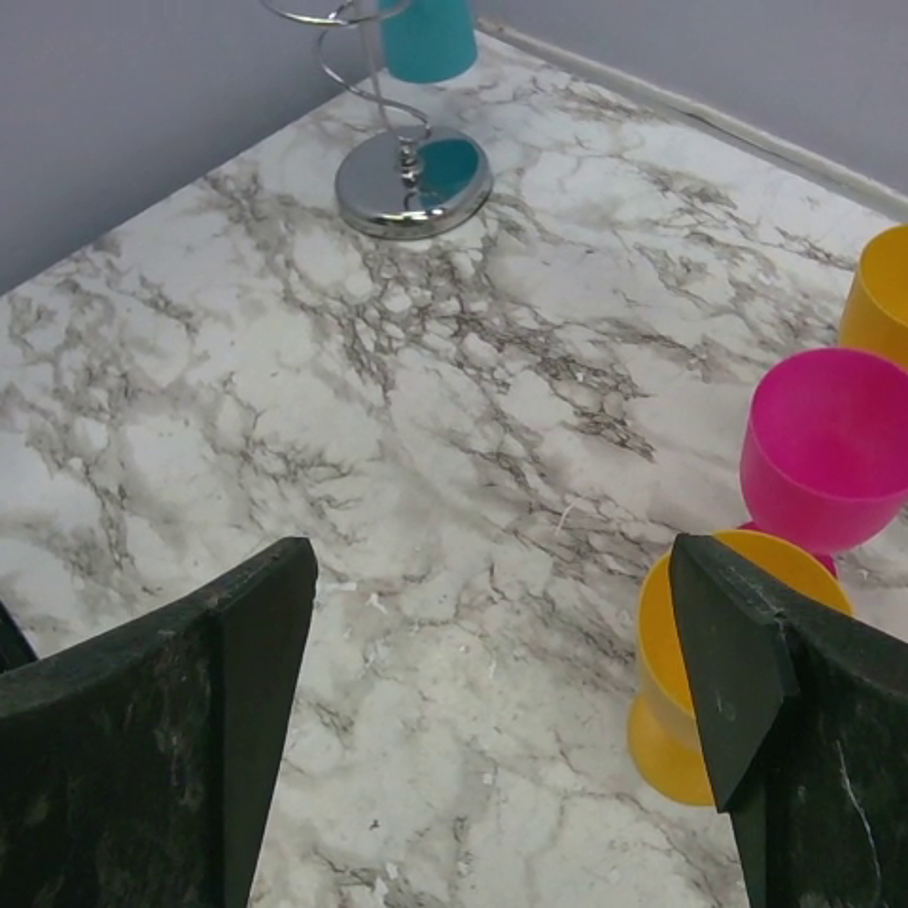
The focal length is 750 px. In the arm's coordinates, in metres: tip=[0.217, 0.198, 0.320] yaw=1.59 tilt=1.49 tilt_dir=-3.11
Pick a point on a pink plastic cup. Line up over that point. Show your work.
Pink plastic cup: pixel (844, 436)
Going straight down, the gripper lands at: (551, 816)
Gap right in the picture ~ 0.159 m
Gap up in the picture ~ 0.154 m
Picture right, in the arm's axes = (cos(yaw), sin(yaw)) = (cos(1.59), sin(1.59)) = (-0.019, 1.000)
Picture up, in the arm's axes = (-sin(yaw), cos(yaw)) = (-1.000, -0.019)
Move = gap right * picture right + gap up * picture up = 0.159 * (-0.019, 1.000) + 0.154 * (-1.000, -0.019) = (-0.157, 0.156) m
Goal = tip + move = (0.217, 0.198) + (-0.157, 0.156) = (0.060, 0.354) m
Length of the move = sqrt((-0.157)**2 + 0.156**2) = 0.221 m
Already lined up (within 0.02 m)? 0.221 >= 0.02, so no
